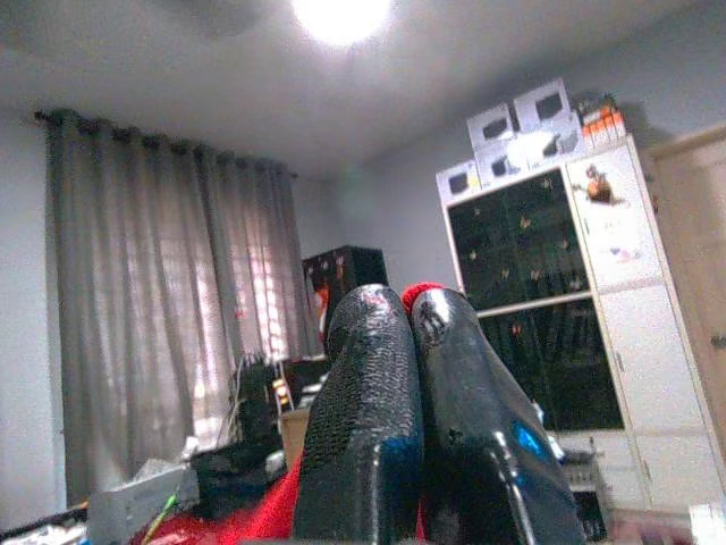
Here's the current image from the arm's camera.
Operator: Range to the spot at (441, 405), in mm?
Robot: 64 millimetres
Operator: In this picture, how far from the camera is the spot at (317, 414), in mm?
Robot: 69 millimetres
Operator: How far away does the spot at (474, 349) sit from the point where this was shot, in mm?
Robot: 69 millimetres
